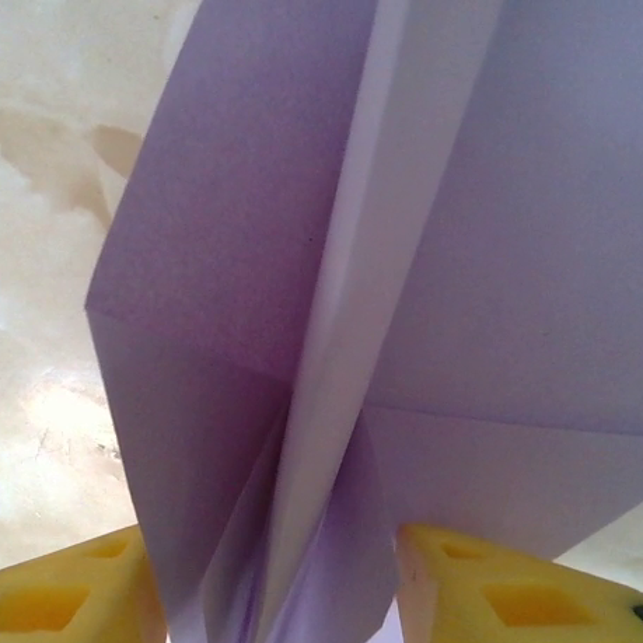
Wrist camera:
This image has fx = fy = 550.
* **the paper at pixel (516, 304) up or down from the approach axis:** up
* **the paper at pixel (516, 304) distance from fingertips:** 5.7cm
